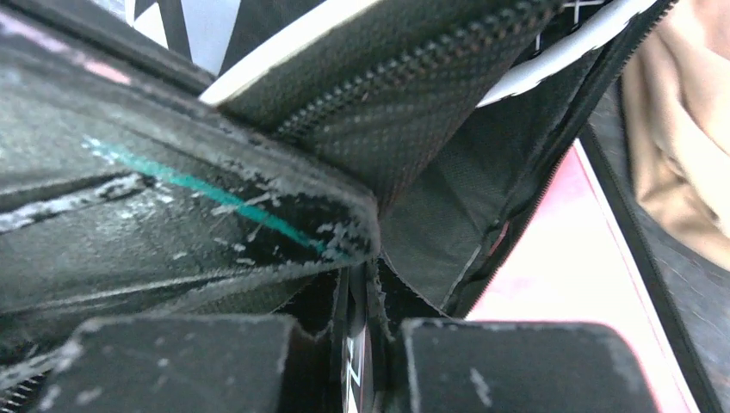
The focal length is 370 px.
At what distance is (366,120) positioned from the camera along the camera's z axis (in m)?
0.054

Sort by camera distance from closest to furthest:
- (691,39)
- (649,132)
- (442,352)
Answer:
(442,352)
(691,39)
(649,132)

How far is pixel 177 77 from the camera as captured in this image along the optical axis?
52 millimetres

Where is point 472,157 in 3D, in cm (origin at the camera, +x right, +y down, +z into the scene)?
(5.7, -2.6, 19.6)

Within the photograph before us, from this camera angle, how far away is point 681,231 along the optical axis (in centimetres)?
19.4

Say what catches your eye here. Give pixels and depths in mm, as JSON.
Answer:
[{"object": "zip", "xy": [430, 64], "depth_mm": 50}]

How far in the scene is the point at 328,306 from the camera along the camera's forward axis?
0.273ft

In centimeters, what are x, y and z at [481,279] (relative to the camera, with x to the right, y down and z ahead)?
(6.5, 3.9, 20.3)

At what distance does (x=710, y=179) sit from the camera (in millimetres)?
165

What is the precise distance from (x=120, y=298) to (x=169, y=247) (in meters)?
0.015

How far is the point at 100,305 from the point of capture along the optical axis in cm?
6.0

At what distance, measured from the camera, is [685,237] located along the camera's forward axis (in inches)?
7.63

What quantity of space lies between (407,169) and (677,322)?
19.7 centimetres

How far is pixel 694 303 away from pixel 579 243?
8.4cm

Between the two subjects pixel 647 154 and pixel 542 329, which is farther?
pixel 647 154

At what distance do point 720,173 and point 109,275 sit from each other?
0.225 metres

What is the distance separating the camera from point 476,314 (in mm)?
205

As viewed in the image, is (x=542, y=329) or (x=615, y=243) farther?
(x=615, y=243)
